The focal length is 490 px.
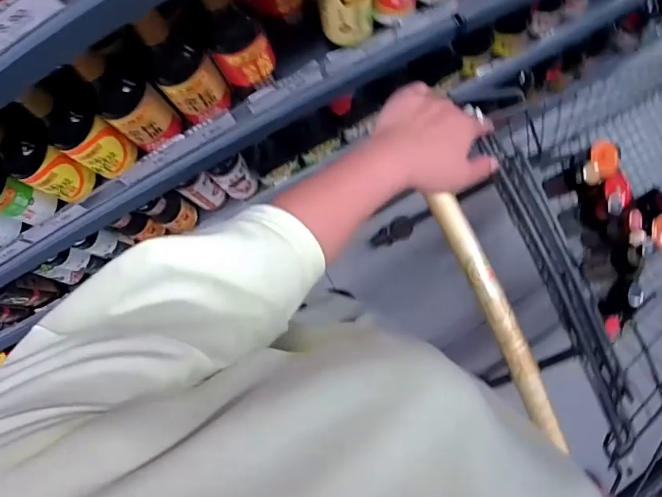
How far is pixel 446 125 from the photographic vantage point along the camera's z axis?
41.2 cm

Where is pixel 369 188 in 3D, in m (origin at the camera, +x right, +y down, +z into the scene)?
(0.031, -0.047, 0.388)

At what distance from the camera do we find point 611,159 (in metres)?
0.85

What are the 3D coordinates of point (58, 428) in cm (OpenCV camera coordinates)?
(-9.8, 7.1, 15.2)

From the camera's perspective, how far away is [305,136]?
2.557ft

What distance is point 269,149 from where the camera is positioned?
30.55 inches

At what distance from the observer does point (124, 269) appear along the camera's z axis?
0.916 feet

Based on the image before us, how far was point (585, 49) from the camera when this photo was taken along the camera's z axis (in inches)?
45.02

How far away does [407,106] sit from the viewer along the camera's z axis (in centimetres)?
41.7

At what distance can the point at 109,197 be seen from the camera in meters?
0.59

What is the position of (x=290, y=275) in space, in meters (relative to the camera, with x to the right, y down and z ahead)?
(-0.028, 0.019, 0.344)

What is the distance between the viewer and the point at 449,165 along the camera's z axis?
413 millimetres

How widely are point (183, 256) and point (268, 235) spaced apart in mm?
63
